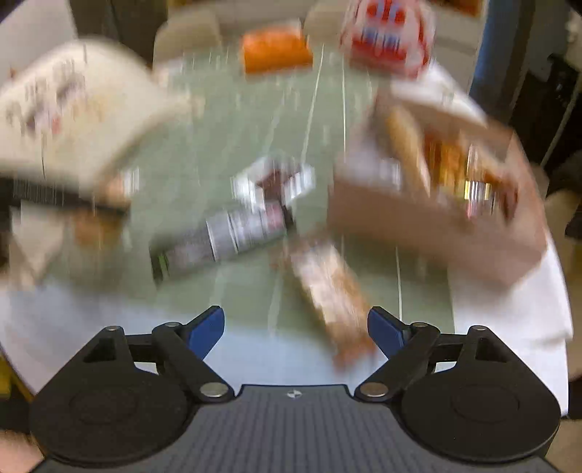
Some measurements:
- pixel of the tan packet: 331,291
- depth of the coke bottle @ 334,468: not visible
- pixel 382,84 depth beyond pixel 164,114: 6.5cm
